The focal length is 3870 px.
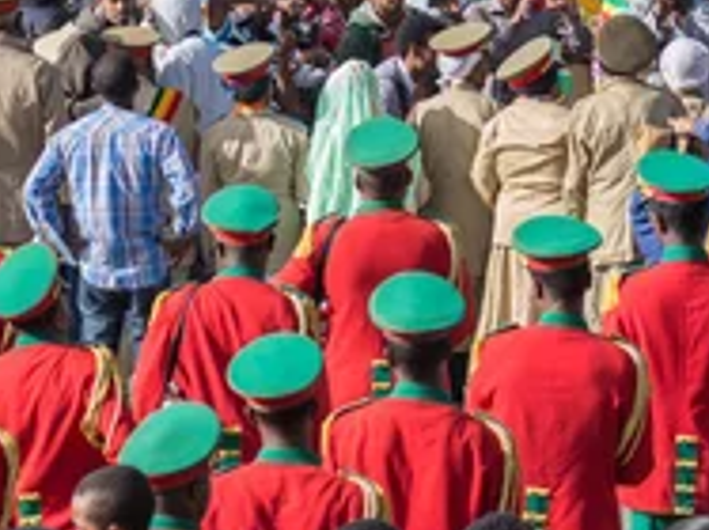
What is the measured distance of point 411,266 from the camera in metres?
11.7

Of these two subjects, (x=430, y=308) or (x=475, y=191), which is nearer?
(x=430, y=308)

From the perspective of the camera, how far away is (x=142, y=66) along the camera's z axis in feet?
45.0

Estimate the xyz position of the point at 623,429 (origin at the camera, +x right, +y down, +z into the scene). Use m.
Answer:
(0.71, 0.44, 10.27)

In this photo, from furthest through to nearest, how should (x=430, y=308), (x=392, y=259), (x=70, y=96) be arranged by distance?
(x=70, y=96) → (x=392, y=259) → (x=430, y=308)

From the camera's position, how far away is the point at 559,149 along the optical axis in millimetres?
12991

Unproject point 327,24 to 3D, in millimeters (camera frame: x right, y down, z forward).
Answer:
(-107, -967, 15508)

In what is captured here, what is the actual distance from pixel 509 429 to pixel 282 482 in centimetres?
106

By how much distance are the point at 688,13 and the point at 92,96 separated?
109 inches

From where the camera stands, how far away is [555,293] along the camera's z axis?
10.3 metres

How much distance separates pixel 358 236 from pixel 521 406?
1645 millimetres

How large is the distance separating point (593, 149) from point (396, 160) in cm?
135

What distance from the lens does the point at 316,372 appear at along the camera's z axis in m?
9.33

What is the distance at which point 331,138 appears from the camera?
44.3 feet

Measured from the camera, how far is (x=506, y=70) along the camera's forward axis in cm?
1296

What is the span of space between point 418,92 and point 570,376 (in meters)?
4.14

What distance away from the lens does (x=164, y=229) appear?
42.8ft

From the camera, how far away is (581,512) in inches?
406

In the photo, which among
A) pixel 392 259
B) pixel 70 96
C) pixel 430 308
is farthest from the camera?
pixel 70 96

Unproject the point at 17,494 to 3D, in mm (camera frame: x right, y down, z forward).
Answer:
(-885, 601, 10172)

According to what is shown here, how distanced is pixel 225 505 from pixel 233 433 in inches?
67.1
